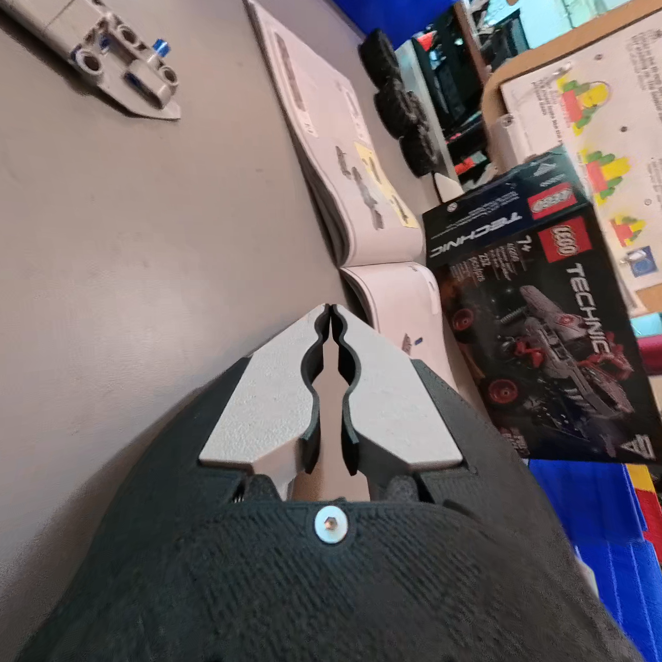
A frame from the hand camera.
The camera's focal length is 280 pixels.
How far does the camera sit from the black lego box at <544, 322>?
The distance from the camera to the black lego box at <544, 322> is 26.8 cm.
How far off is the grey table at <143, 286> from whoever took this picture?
The grey table at <143, 286> sits 10.3 cm from the camera.
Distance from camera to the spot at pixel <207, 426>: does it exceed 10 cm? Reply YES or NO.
NO.
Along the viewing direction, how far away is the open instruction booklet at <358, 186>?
The open instruction booklet at <358, 186> sits 22.2 cm from the camera.
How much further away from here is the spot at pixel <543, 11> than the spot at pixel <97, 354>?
The spot at pixel <543, 11> is farther from the camera than the spot at pixel <97, 354> by 406.7 cm.
